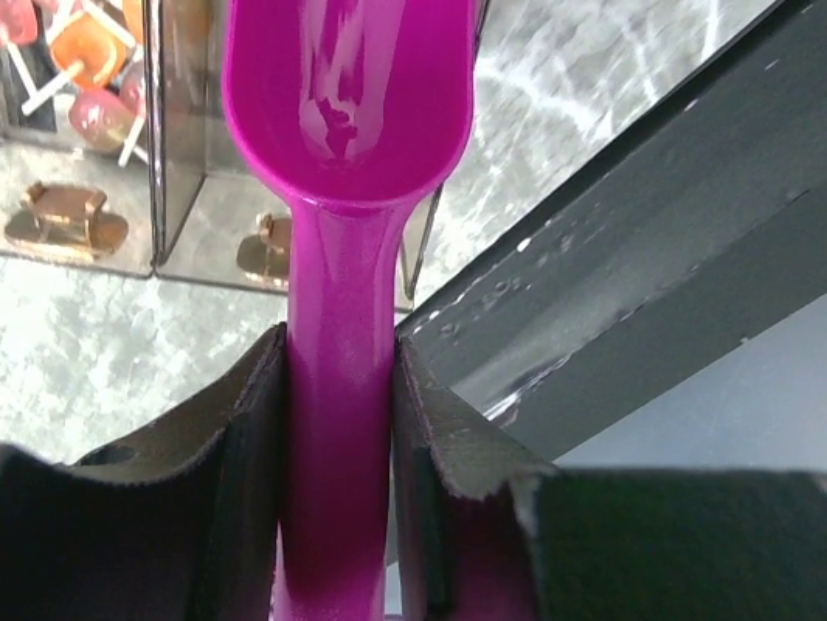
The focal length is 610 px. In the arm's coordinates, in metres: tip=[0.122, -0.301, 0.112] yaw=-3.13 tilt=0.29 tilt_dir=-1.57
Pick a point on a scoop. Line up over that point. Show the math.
Scoop: at (348, 100)
Spot straight below the gripper: (344, 346)
Error right in the picture ≈ 0.002 m
Error up in the picture ≈ 0.062 m
Picture right, in the arm's axes = (cos(yaw), sin(yaw)) = (cos(-3.13), sin(-3.13)) = (-1.000, -0.012)
Picture up, in the arm's axes = (-sin(yaw), cos(yaw)) = (0.012, -1.000)
Move = error right × picture right + error up × picture up = 0.002 × (-1.000, -0.012) + 0.062 × (0.012, -1.000) = (-0.001, -0.062) m
New position = tip + move = (0.122, -0.301) + (-0.001, -0.062) = (0.121, -0.363) m
Length of the move = √((-0.001)² + (-0.062)²) = 0.062 m
Already lined up (within 0.02 m)? 0.062 ≥ 0.02, so no
